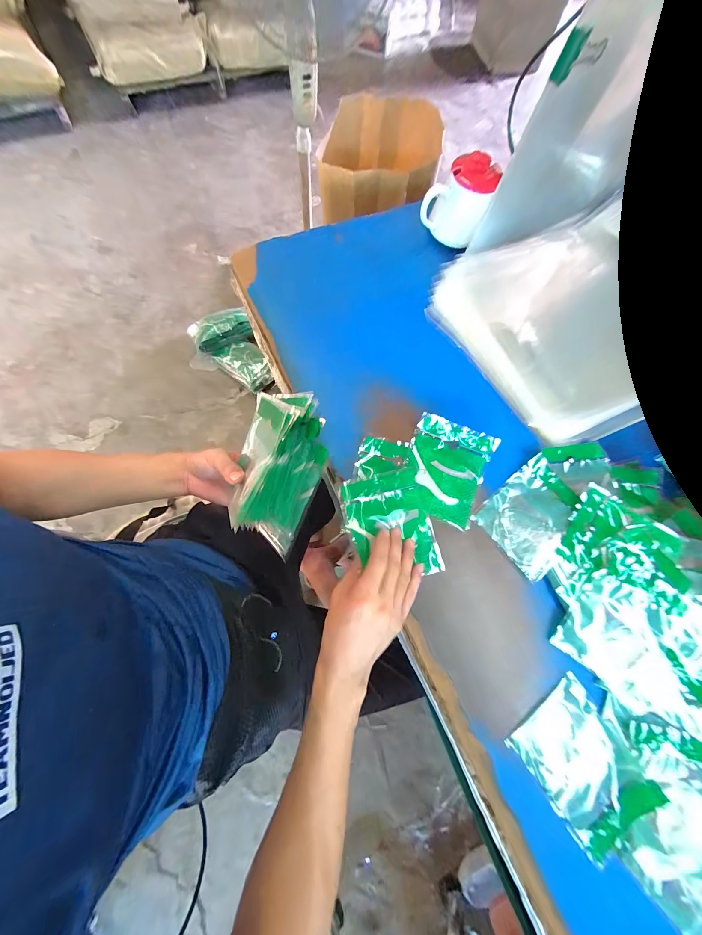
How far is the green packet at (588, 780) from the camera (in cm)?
32.4
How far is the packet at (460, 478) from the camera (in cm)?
40.3
